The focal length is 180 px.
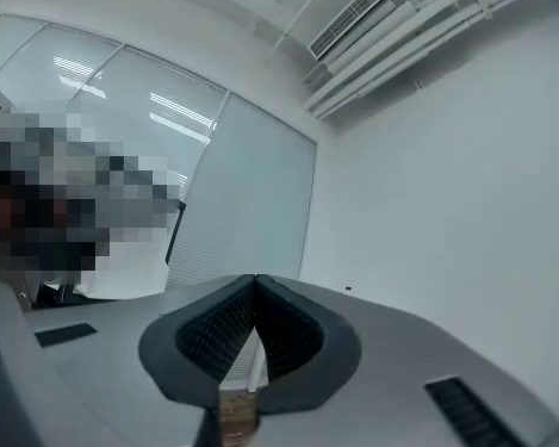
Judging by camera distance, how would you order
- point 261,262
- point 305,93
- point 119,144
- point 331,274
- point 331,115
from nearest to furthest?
1. point 119,144
2. point 261,262
3. point 331,274
4. point 305,93
5. point 331,115

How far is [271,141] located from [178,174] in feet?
2.814

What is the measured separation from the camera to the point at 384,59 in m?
1.024

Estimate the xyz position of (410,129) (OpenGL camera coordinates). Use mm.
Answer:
(1092, 702, -1184)

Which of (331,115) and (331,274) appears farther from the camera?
(331,115)

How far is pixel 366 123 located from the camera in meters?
1.578

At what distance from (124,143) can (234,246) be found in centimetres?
102.9

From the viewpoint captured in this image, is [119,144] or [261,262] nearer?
[119,144]

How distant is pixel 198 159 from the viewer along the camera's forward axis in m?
1.120

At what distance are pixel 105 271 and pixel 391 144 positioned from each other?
1.905 m

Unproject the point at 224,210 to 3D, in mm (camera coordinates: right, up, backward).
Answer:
(-382, 86, -1219)

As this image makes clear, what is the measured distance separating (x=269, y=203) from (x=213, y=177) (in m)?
0.490

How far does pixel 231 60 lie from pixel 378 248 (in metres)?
2.107

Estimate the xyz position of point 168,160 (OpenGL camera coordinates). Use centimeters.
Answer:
(-73.5, 40.1, -100.1)

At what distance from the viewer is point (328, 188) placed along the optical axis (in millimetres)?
1808

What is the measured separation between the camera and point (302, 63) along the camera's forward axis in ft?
5.820

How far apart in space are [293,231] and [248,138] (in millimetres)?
875

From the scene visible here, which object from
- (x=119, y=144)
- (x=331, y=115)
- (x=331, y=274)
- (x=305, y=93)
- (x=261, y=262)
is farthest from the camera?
(x=331, y=115)

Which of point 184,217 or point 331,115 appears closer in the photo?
point 184,217

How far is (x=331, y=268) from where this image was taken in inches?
61.04

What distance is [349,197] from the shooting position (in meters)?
1.592

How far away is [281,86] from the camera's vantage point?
62.27 inches

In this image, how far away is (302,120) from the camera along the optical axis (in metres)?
1.697
